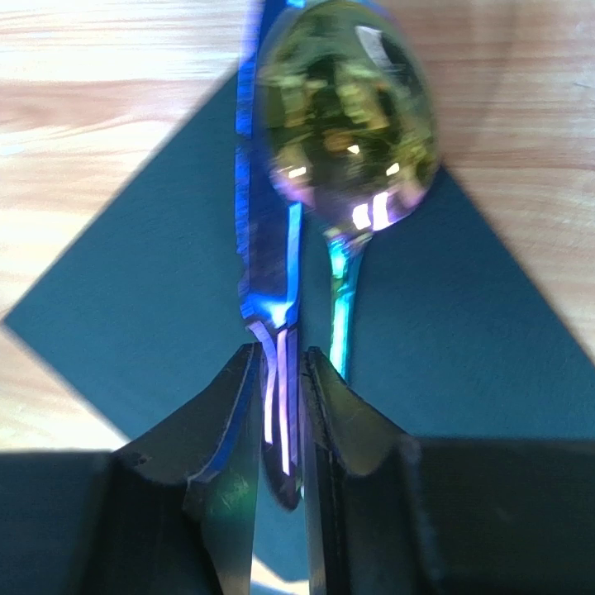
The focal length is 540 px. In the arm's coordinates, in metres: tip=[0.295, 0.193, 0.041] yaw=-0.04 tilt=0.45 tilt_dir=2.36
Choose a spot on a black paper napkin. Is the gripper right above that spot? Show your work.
Black paper napkin: at (130, 310)
Where the gripper would land: (308, 302)
Error right in the image: about -0.073 m
Error up in the image: about -0.021 m
Image right, in the arm's axes = (cos(yaw), sin(yaw)) = (cos(-0.04), sin(-0.04)) = (0.999, -0.040)
Image up, in the arm's axes = (-sin(yaw), cos(yaw)) = (0.040, 0.999)
Move = error right * image right + error up * image up = -0.073 * (0.999, -0.040) + (-0.021) * (0.040, 0.999) = (-0.074, -0.018) m
New position = tip + move = (0.295, 0.193) + (-0.074, -0.018) = (0.221, 0.175) m
Distance to move = sqrt((-0.074)^2 + (-0.018)^2) = 0.076 m
Lined up (within 0.02 m)? 0.076 >= 0.02, so no
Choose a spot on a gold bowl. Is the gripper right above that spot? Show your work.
Gold bowl: at (348, 106)
Where the gripper would land: (308, 302)
Error right in the image: about 0.016 m
Error up in the image: about 0.070 m
Image right, in the arm's axes = (cos(yaw), sin(yaw)) = (cos(-0.04), sin(-0.04)) = (0.999, -0.040)
Image up, in the arm's axes = (-sin(yaw), cos(yaw)) = (0.040, 0.999)
Move = error right * image right + error up * image up = 0.016 * (0.999, -0.040) + 0.070 * (0.040, 0.999) = (0.019, 0.069) m
New position = tip + move = (0.295, 0.193) + (0.019, 0.069) = (0.314, 0.262) m
Distance to move = sqrt(0.019^2 + 0.069^2) = 0.072 m
Lined up (within 0.02 m)? 0.072 >= 0.02, so no
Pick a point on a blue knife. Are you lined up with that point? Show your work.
Blue knife: at (267, 235)
Where the gripper would land: (308, 302)
Error right in the image: about -0.013 m
Error up in the image: about 0.024 m
Image right, in the arm's axes = (cos(yaw), sin(yaw)) = (cos(-0.04), sin(-0.04)) = (0.999, -0.040)
Image up, in the arm's axes = (-sin(yaw), cos(yaw)) = (0.040, 0.999)
Move = error right * image right + error up * image up = -0.013 * (0.999, -0.040) + 0.024 * (0.040, 0.999) = (-0.012, 0.024) m
New position = tip + move = (0.295, 0.193) + (-0.012, 0.024) = (0.283, 0.217) m
Distance to move = sqrt((-0.012)^2 + 0.024^2) = 0.027 m
Lined up (within 0.02 m)? 0.027 >= 0.02, so no
